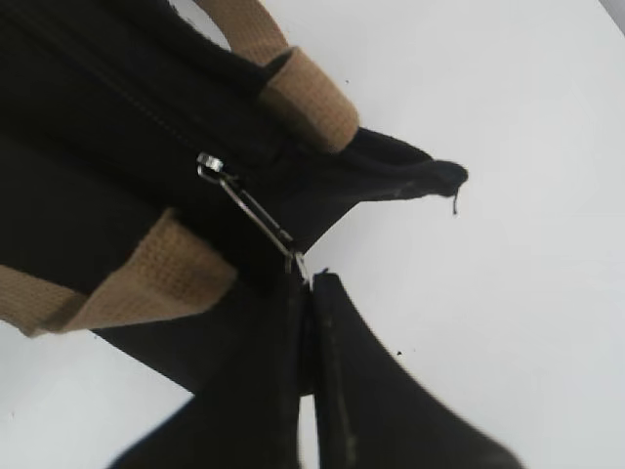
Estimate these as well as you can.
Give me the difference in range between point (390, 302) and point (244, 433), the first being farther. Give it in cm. 25 cm
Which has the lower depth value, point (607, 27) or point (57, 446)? point (57, 446)
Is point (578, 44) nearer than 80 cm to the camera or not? yes
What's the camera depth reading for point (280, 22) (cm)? 29 cm
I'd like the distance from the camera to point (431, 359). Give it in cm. 32 cm
